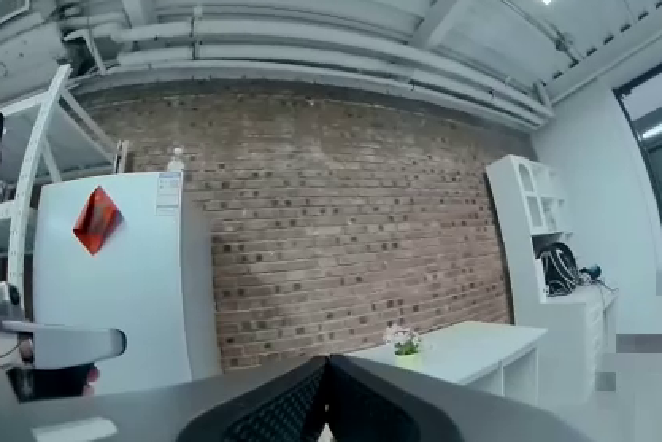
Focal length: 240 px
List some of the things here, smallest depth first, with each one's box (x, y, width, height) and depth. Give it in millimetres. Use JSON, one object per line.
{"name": "white refrigerator", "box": [32, 172, 189, 222], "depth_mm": 545}
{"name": "white shelf cabinet", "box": [351, 321, 195, 84], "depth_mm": 812}
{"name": "potted flower plant", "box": [384, 321, 38, 37], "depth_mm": 889}

